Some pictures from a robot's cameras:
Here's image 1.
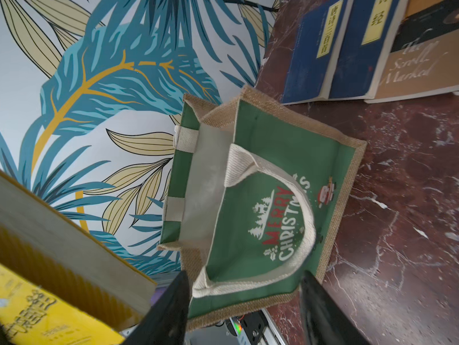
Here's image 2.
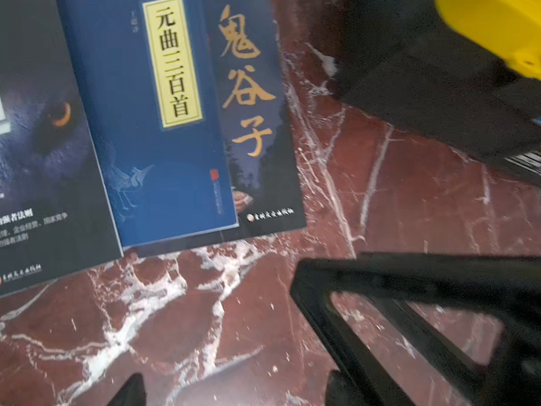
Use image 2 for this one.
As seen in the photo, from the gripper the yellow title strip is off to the left.
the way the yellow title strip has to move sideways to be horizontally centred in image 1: left.
